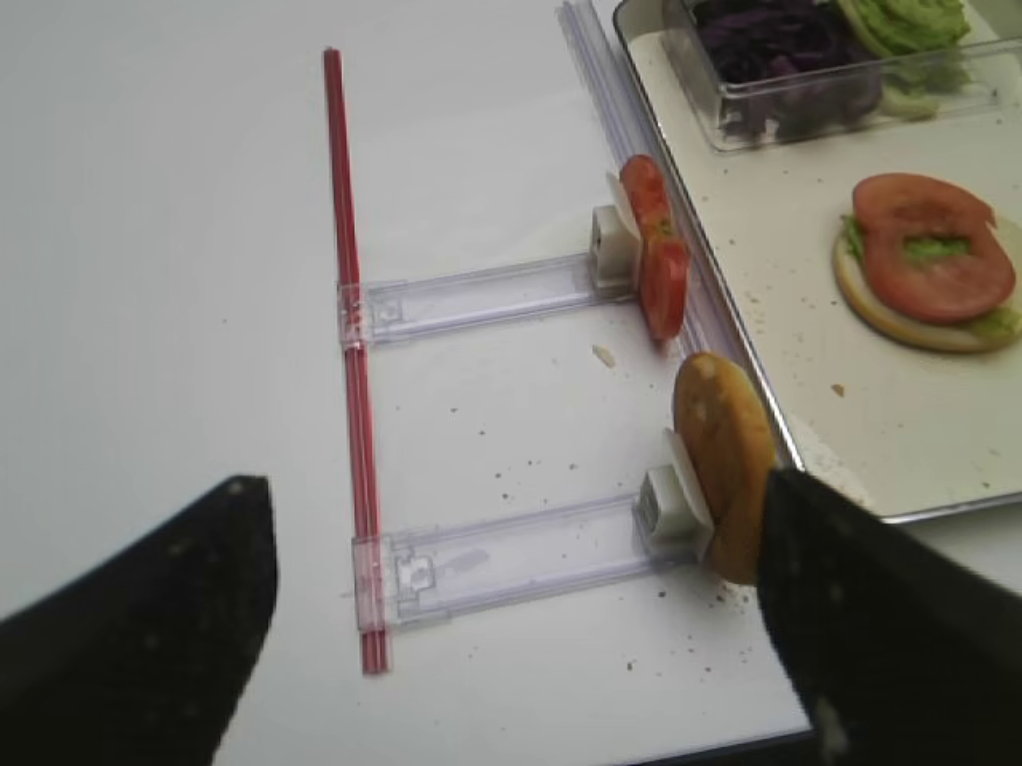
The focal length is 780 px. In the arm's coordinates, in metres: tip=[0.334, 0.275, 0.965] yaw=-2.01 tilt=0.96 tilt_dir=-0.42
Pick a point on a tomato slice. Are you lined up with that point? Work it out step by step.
Tomato slice: at (665, 264)
Going straight down, the gripper lands at: (523, 726)
Gap right in the image ≈ 0.067 m
Gap up in the image ≈ 0.178 m
Image right, in the arm's axes = (cos(yaw), sin(yaw)) = (cos(-2.01), sin(-2.01)) = (-0.425, -0.905)
Image up, in the arm's axes = (-sin(yaw), cos(yaw)) = (0.905, -0.425)
Move = gap right · image right + gap up · image up = 0.067 · (-0.425, -0.905) + 0.178 · (0.905, -0.425) = (0.133, -0.136) m
Target = tip + move = (0.334, 0.275) + (0.133, -0.136) = (0.467, 0.139) m
Length of the move = √(0.133² + (-0.136)²) = 0.190 m
Lined up (within 0.02 m)? 0.190 ≥ 0.02, so no
